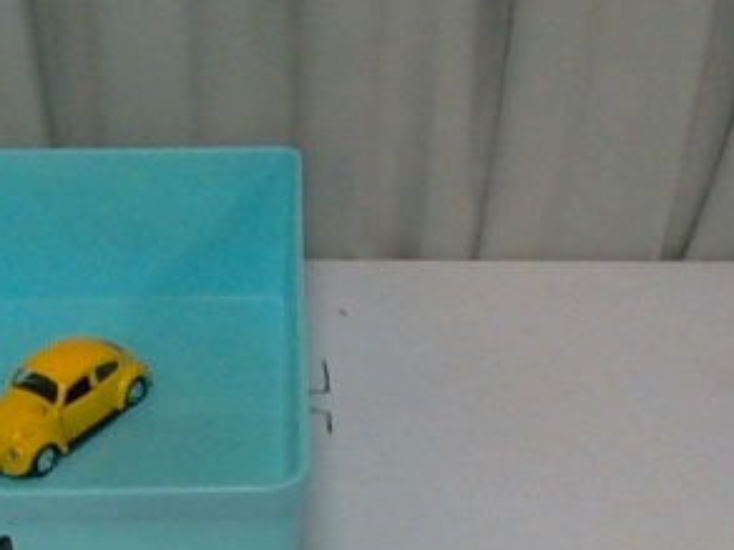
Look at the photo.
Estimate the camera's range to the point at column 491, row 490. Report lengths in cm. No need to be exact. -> 50 cm
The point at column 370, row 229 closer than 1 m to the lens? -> yes
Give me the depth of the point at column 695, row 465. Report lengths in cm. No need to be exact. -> 53 cm
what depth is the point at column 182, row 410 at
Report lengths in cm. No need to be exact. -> 53 cm
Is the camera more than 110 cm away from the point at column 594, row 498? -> no
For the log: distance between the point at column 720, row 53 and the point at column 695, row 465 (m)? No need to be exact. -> 0.24 m
